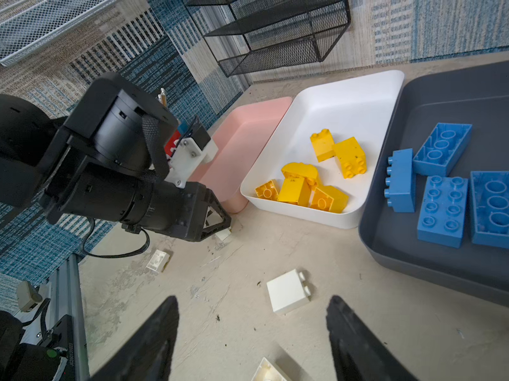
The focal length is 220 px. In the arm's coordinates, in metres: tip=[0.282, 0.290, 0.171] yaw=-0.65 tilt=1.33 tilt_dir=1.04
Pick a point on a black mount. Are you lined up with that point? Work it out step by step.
Black mount: at (70, 354)
Going straight down, the gripper lands at: (331, 374)
Gap right in the image ≈ -0.403 m
Gap up in the image ≈ 0.057 m
Image right, in the arm's axes = (cos(yaw), sin(yaw)) = (cos(-0.65), sin(-0.65)) = (0.796, -0.605)
Image up, in the arm's axes = (-sin(yaw), cos(yaw)) = (0.605, 0.796)
Move = gap right × image right + gap up × image up = -0.403 × (0.796, -0.605) + 0.057 × (0.605, 0.796) = (-0.286, 0.289) m
New position = tip + move = (0.282, 0.290) + (-0.286, 0.289) = (-0.004, 0.579) m
Length of the move = √((-0.286)² + 0.289²) = 0.407 m
Lined up (within 0.02 m)? 0.407 ≥ 0.02, so no
